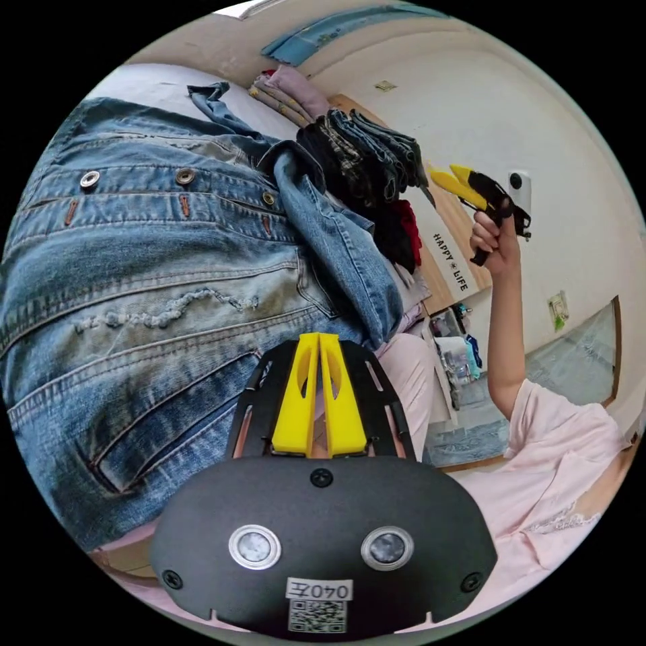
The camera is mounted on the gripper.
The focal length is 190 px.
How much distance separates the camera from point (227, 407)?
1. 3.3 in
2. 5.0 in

2

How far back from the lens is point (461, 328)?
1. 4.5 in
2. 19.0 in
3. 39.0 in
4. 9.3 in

3

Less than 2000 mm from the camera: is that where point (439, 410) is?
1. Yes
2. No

1

